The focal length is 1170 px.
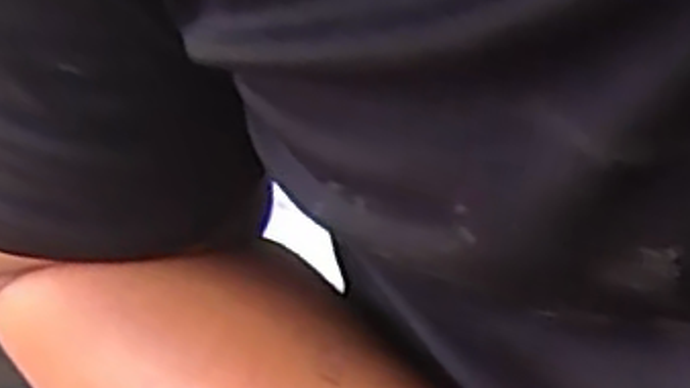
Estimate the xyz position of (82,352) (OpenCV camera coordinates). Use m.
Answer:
(-0.076, 0.045, 0.331)

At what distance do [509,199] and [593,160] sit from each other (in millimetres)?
19

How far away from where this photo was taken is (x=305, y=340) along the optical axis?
314 millimetres

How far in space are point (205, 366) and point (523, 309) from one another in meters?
0.099

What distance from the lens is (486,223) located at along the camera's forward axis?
229 millimetres

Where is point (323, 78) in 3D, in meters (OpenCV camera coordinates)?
(-0.004, -0.022, 0.229)

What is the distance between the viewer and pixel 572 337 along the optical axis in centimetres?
26.4

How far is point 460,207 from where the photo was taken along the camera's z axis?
0.751ft

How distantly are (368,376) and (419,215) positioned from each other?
3.05 inches

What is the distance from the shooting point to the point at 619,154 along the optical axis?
20.7 centimetres

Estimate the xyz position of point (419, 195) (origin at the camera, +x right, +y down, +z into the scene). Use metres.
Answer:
(0.015, 0.000, 0.233)

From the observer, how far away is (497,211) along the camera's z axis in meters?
0.225

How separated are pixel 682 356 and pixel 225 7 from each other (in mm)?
121

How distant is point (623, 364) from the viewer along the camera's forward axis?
0.261 meters

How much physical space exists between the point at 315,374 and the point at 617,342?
85mm

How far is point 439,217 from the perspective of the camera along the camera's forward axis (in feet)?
0.767

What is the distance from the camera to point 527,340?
270 millimetres
